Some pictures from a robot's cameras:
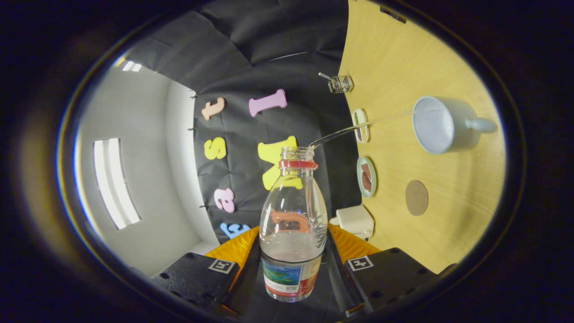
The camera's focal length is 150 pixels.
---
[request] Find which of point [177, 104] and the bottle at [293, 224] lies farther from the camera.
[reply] point [177, 104]
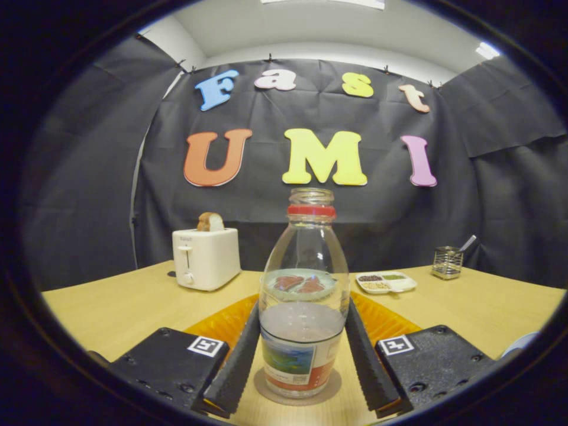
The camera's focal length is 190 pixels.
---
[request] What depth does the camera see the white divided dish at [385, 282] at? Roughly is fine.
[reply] roughly 41 cm
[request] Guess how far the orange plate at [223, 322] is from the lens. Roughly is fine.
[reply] roughly 9 cm
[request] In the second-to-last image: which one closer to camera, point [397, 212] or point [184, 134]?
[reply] point [397, 212]
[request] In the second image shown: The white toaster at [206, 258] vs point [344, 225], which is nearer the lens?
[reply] the white toaster at [206, 258]
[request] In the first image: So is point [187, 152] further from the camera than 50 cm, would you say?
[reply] yes
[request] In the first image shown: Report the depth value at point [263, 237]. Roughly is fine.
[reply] roughly 10 cm
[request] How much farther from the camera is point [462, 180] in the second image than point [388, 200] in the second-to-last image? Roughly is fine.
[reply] 28 cm
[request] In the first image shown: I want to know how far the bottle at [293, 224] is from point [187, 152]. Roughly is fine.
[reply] roughly 153 cm
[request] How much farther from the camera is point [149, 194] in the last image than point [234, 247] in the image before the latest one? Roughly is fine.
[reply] 65 cm
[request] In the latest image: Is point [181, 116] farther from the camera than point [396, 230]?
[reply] yes
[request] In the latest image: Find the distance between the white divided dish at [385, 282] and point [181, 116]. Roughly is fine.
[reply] roughly 119 cm
